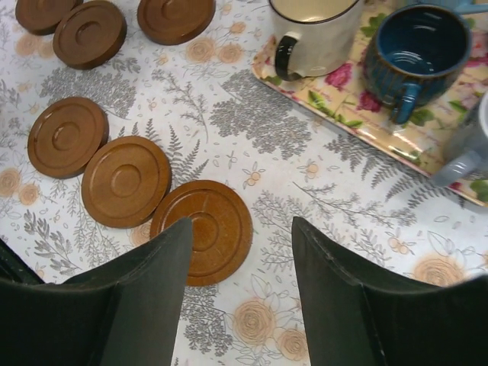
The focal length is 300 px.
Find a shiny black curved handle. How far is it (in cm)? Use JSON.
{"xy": [287, 43], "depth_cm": 26.7}
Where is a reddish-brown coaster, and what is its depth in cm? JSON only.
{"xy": [217, 211], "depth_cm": 31.3}
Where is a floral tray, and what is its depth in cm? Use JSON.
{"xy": [336, 95], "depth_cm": 32.7}
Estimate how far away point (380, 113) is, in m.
0.31
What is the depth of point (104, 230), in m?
0.34
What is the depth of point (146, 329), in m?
0.08
